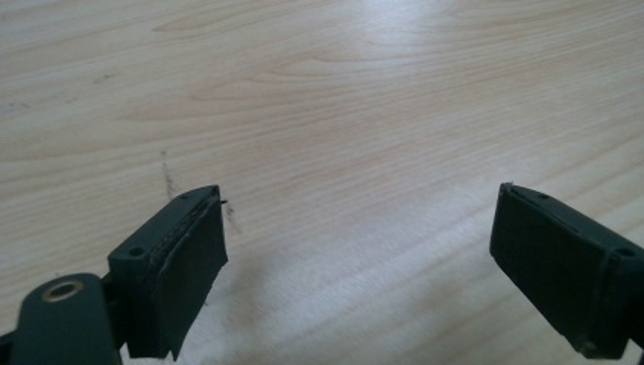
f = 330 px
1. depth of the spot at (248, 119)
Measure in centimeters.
About 15.1 centimeters from the camera.
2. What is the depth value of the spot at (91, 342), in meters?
Roughly 0.048 meters.
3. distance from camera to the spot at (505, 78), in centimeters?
Its depth is about 16.1 centimeters.
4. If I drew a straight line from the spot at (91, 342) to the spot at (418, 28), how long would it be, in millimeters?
Estimated: 189 millimeters.
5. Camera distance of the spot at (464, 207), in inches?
5.1 inches, roughly.
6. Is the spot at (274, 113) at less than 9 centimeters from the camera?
nope
